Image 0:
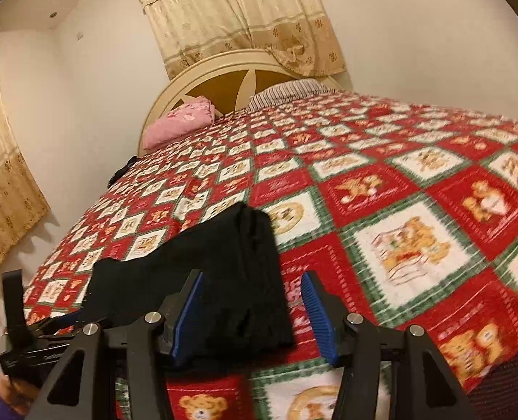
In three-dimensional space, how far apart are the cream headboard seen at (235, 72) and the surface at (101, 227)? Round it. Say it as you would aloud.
One hundred fifty-four centimetres.
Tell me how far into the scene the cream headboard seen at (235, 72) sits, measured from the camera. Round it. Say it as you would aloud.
One hundred fifty-three centimetres.
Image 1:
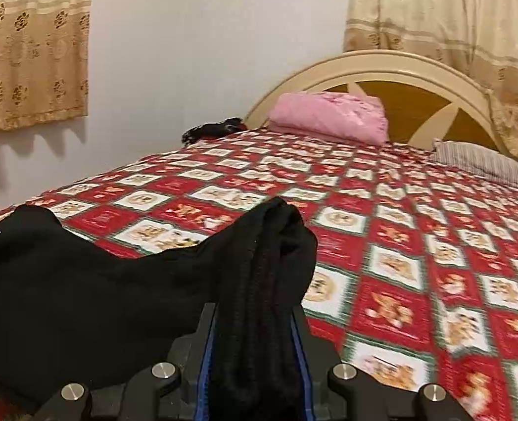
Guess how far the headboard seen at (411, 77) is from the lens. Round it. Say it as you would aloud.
One hundred forty-one centimetres.
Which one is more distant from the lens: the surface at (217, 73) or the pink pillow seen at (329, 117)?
The surface at (217, 73).
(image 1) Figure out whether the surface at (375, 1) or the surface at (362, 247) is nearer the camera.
The surface at (362, 247).
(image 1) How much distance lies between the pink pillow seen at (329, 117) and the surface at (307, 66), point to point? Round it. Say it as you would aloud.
Fifty-four centimetres.
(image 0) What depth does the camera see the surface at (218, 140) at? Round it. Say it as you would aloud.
Eighty-nine centimetres.
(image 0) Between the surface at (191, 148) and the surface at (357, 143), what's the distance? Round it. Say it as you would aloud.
Seventy-five centimetres.
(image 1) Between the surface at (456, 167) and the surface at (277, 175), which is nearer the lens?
The surface at (277, 175).
